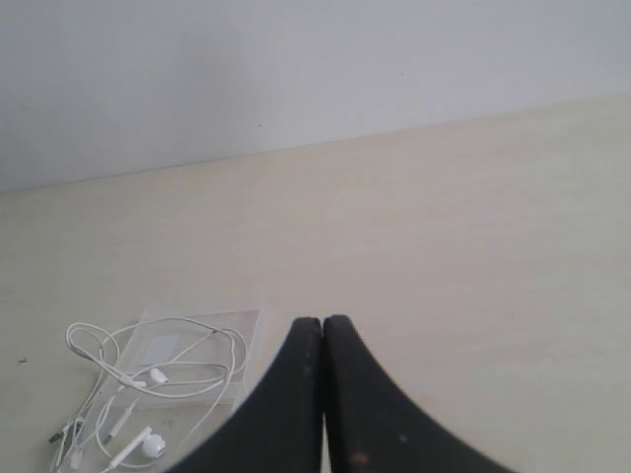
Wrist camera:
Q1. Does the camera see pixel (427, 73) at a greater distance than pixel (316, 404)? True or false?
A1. true

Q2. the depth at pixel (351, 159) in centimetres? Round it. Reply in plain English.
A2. I'd say 66 centimeters.

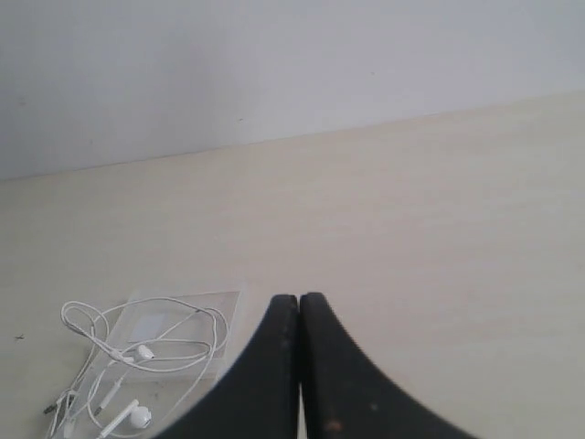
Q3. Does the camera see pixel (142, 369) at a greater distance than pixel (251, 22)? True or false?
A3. false

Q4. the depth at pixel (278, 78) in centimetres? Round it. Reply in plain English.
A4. I'd say 67 centimeters.

